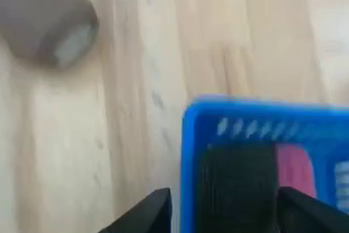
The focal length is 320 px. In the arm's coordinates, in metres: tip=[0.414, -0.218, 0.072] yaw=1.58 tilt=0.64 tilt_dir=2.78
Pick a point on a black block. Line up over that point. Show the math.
Black block: at (235, 228)
Going straight down, the gripper lands at: (215, 200)
Offset right in the picture ≈ 0.008 m
Offset up in the picture ≈ -0.010 m
Picture right, in the arm's axes = (cos(yaw), sin(yaw)) = (cos(1.58), sin(1.58)) = (-0.009, 1.000)
Picture up, in the arm's axes = (-sin(yaw), cos(yaw)) = (-1.000, -0.009)
Move = offset right × picture right + offset up × picture up = 0.008 × (-0.009, 1.000) + (-0.010) × (-1.000, -0.009) = (0.010, 0.008) m
Target = tip + move = (0.414, -0.218) + (0.010, 0.008) = (0.424, -0.210) m
Length of the move = √(0.010² + 0.008²) = 0.013 m
Lined up before the move (within 0.02 m)? 0.013 < 0.02, so yes
